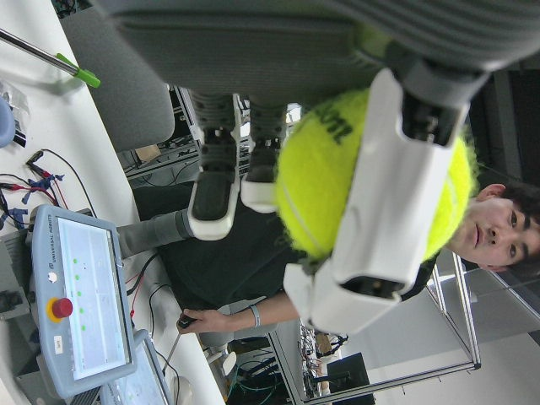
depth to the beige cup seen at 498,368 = Not in view
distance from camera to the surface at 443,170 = 3.1 inches
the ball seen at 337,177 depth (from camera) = 3.9 inches
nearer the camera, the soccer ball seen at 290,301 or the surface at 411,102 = Not in view
